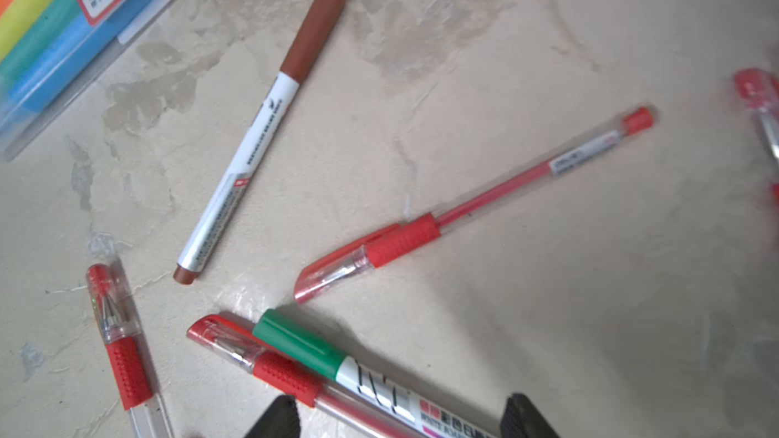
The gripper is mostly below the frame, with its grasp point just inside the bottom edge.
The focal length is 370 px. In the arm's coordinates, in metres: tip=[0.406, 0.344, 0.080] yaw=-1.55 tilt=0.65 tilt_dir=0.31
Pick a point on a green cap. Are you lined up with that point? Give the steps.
Green cap: at (279, 331)
Going straight down, the gripper lands at: (432, 368)
Gap right in the picture ≈ -0.063 m
Gap up in the picture ≈ 0.012 m
Picture right, in the arm's axes = (cos(yaw), sin(yaw)) = (cos(-1.55), sin(-1.55)) = (0.021, -1.000)
Picture up, in the arm's axes = (-sin(yaw), cos(yaw)) = (1.000, 0.021)
Move = gap right · picture right + gap up · picture up = -0.063 · (0.021, -1.000) + 0.012 · (1.000, 0.021) = (0.011, 0.063) m
New position = tip + move = (0.406, 0.344) + (0.011, 0.063) = (0.417, 0.407) m
Length of the move = √(0.011² + 0.063²) = 0.064 m
Lined up (within 0.02 m)? 0.064 ≥ 0.02, so no
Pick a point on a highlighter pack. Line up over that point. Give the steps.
Highlighter pack: at (42, 3)
Going straight down, the gripper lands at: (432, 368)
Gap right in the picture ≈ -0.206 m
Gap up in the picture ≈ 0.165 m
Picture right, in the arm's axes = (cos(yaw), sin(yaw)) = (cos(-1.55), sin(-1.55)) = (0.021, -1.000)
Picture up, in the arm's axes = (-sin(yaw), cos(yaw)) = (1.000, 0.021)
Move = gap right · picture right + gap up · picture up = -0.206 · (0.021, -1.000) + 0.165 · (1.000, 0.021) = (0.161, 0.209) m
New position = tip + move = (0.406, 0.344) + (0.161, 0.209) = (0.567, 0.553) m
Length of the move = √(0.161² + 0.209²) = 0.264 m
Lined up to begin with (within 0.02 m)? 0.264 ≥ 0.02, so no
